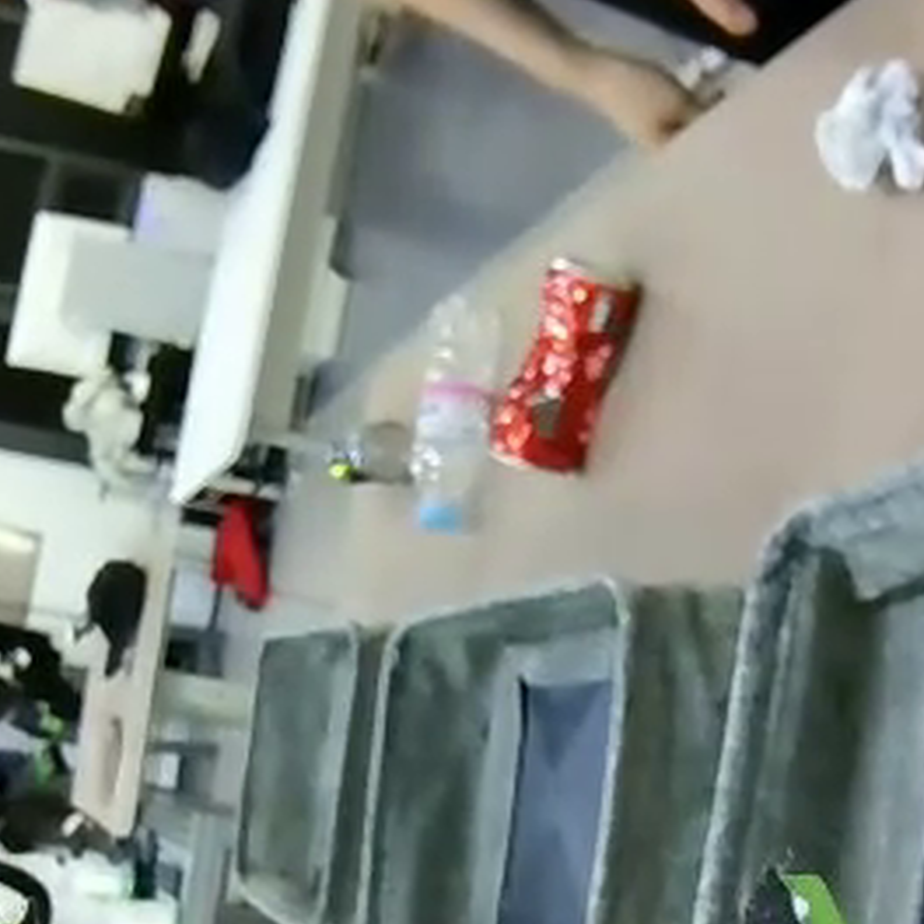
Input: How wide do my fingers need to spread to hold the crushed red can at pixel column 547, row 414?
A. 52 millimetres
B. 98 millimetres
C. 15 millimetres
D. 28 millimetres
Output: A.
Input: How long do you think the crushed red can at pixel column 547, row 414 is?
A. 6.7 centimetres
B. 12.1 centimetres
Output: B.
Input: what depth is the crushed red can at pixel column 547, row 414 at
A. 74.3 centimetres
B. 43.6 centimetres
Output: A.
